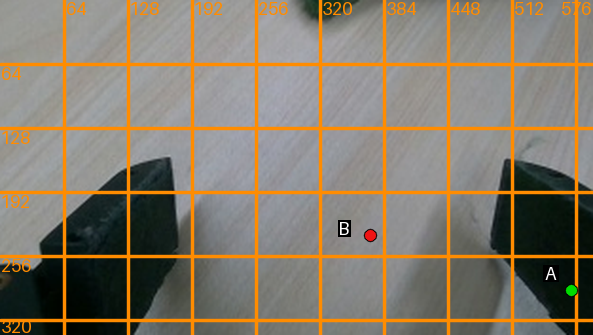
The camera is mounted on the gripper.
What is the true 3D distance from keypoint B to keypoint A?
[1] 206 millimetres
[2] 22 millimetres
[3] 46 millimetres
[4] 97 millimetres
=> 3
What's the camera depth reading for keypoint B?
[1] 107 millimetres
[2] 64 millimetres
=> 1
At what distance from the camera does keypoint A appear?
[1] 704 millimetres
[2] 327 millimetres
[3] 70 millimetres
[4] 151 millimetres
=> 3
